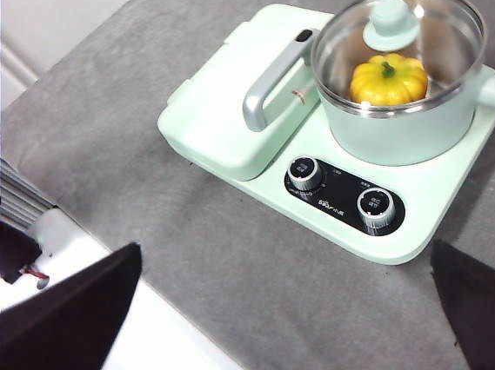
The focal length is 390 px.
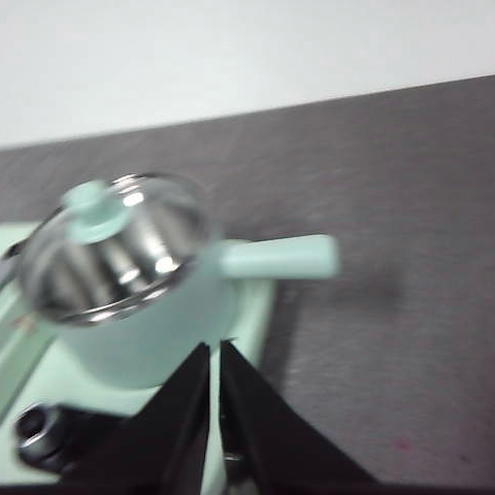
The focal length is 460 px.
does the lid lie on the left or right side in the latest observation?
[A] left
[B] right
A
